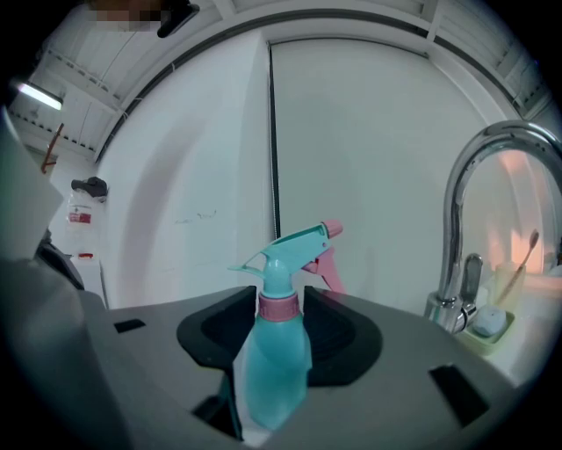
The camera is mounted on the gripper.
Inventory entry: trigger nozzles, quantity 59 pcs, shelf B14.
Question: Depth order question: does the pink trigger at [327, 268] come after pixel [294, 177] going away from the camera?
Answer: No.

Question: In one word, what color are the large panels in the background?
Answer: White

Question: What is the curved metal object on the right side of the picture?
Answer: It is a chrome faucet.

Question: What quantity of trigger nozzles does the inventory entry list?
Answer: The entry lists 59 pcs of trigger nozzles.

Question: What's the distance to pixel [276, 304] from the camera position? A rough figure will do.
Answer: 9 centimetres or so.

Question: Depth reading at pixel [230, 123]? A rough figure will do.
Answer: Roughly 24 centimetres from the viewpoint.

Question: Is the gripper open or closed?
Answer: I can't tell for sure from this view whether the gripper is open or closed.

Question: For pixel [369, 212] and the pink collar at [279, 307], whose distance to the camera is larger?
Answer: Pixel [369, 212], it's more distant.

